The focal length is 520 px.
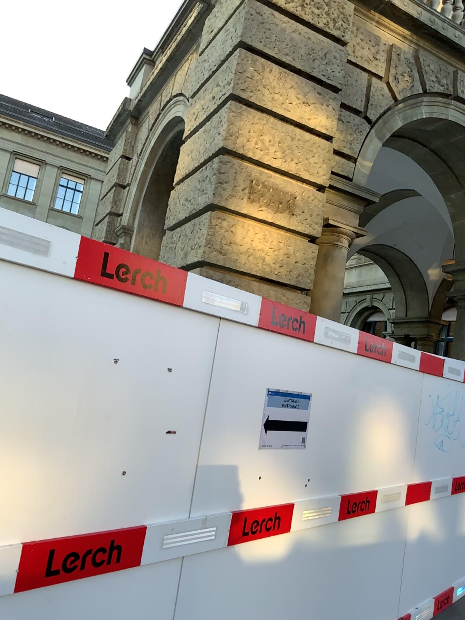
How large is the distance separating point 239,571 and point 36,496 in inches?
47.7

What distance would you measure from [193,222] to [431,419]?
101 inches

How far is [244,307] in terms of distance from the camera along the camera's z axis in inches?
92.5

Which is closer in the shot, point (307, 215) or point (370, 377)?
point (370, 377)

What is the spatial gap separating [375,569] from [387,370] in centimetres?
135

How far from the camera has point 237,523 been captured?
7.88 feet

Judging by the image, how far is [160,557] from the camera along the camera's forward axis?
6.72 feet

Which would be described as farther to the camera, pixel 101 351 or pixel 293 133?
pixel 293 133

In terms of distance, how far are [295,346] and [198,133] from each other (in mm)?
2983

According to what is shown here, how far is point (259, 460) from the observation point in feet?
8.27

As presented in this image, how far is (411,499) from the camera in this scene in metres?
3.96

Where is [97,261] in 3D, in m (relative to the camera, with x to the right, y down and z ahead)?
(-0.47, -0.14, 1.79)

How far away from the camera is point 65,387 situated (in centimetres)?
172

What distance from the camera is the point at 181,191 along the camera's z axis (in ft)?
15.7

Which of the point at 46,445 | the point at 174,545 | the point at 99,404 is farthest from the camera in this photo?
the point at 174,545

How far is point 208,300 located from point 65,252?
70cm

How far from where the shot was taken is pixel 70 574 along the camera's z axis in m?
1.73

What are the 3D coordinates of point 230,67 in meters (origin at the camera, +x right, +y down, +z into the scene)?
(-0.01, -2.15, 4.71)

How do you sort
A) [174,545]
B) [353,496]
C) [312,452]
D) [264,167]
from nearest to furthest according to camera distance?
[174,545], [312,452], [353,496], [264,167]

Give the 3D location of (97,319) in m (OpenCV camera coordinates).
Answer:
(-0.47, 0.06, 1.82)

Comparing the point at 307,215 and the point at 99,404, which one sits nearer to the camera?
the point at 99,404

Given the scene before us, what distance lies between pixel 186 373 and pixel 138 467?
1.37ft

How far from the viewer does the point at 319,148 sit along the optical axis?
16.3ft
